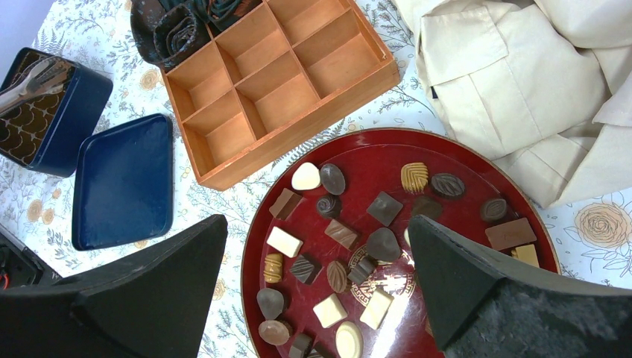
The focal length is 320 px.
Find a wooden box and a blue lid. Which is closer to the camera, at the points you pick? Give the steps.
Wooden box: pixel (295, 67), depth ≈ 40.2 cm
Blue lid: pixel (124, 180), depth ≈ 48.3 cm
Compare the depths: 40.2 < 48.3
Closer to the camera: wooden box
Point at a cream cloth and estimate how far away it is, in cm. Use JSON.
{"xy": [521, 86], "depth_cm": 28.9}
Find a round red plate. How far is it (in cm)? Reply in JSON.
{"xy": [370, 153], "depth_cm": 35.6}
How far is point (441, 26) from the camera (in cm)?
31.4
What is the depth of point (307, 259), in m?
0.345
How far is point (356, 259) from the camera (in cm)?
33.6
